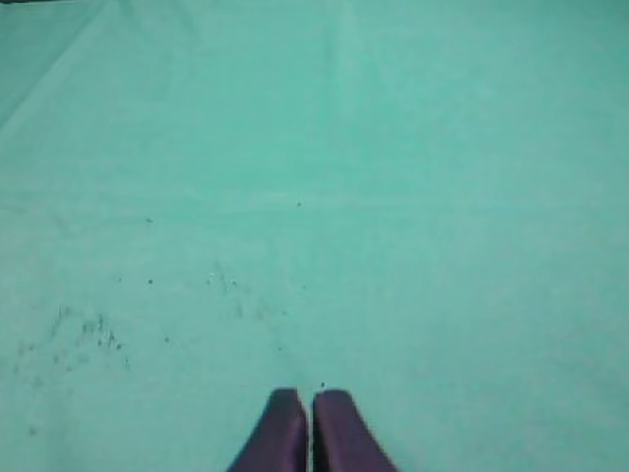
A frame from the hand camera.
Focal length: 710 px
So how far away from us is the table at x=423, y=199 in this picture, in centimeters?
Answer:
Around 38.6 centimeters.
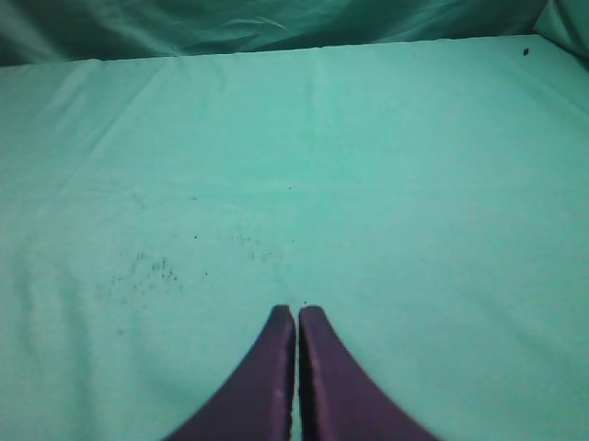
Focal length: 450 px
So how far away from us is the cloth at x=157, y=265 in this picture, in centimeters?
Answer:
Around 33.8 centimeters.
